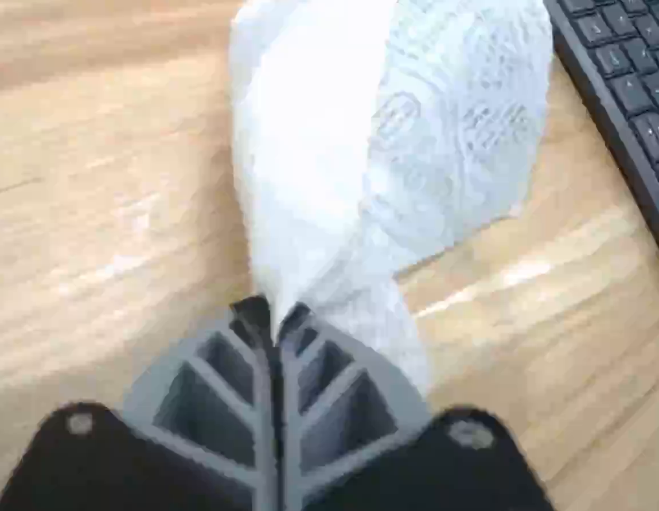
> hey which is further back, the spot at 119,50 or the spot at 17,241
spot at 119,50
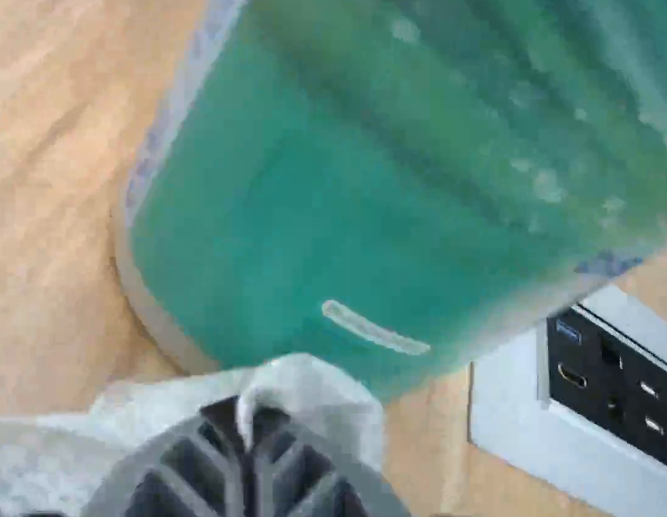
> hey which is further back, the spot at 525,100 or the spot at 84,377
spot at 84,377
